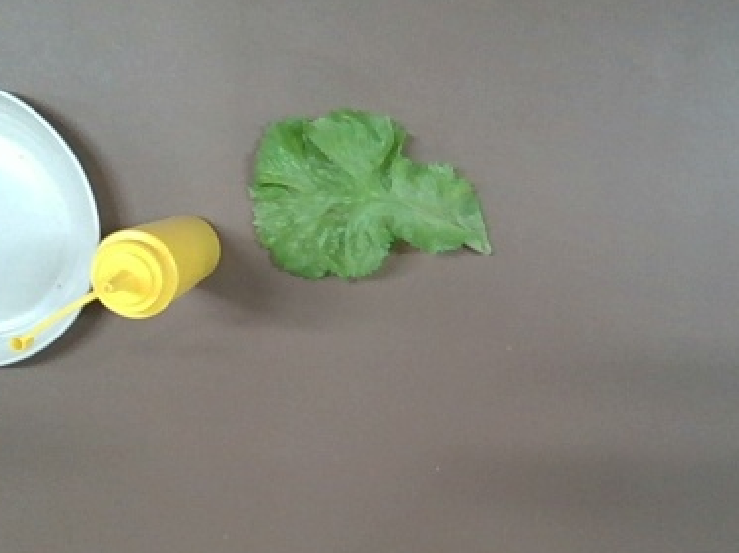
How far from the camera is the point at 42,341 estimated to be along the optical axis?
0.53 m

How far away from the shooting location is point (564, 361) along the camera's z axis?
1.821 feet

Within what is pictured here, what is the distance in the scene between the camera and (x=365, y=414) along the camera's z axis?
56.1cm

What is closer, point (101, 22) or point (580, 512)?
point (101, 22)

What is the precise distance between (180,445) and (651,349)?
1.167 feet

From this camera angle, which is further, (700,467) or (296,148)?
(700,467)

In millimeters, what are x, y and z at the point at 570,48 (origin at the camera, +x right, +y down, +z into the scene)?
(134, -151, 527)

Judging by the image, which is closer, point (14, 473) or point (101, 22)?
point (101, 22)

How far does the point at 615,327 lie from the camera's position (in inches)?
21.71

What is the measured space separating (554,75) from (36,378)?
16.89 inches

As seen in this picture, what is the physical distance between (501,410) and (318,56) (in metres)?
0.28

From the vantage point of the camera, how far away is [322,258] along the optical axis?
53.7cm

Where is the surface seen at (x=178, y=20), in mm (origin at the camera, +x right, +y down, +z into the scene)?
(-128, -170, 525)

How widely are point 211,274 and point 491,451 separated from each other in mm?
244

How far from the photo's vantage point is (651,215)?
541 millimetres

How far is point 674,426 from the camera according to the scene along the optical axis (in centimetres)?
56.1

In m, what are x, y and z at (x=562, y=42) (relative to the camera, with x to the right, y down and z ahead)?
(0.128, -0.155, 0.526)

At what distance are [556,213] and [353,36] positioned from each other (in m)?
0.18

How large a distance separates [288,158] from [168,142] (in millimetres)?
87

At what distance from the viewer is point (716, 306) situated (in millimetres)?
549

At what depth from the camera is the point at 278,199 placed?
20.97 inches
